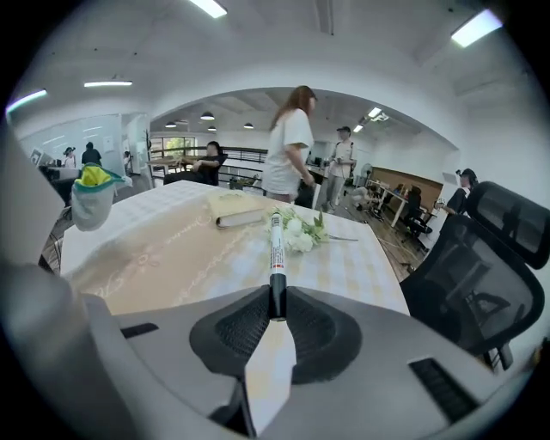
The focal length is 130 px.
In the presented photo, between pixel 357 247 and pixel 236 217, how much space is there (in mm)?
382

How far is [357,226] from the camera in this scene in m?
0.49

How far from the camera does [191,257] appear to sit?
0.25 m

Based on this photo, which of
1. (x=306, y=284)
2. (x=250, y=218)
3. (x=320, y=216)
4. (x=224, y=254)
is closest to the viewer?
(x=306, y=284)

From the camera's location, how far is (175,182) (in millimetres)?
710

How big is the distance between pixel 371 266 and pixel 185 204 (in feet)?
2.21

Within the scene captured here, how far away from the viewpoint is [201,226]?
1.162 ft

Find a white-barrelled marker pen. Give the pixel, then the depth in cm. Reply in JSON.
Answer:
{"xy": [276, 245], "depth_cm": 13.5}

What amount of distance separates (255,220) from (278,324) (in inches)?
12.13

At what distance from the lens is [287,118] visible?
27.43 inches

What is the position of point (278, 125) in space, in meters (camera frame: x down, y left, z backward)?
(-0.662, -0.005, -0.753)

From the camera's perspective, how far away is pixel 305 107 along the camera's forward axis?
0.72m

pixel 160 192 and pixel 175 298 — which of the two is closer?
pixel 175 298

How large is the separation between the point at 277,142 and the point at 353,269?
843mm

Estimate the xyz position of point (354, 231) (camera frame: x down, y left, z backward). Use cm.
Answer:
(3.2, -29.0, -44.5)

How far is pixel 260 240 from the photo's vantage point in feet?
1.11

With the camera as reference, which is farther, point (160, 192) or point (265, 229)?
point (160, 192)

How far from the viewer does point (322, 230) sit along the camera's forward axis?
336mm
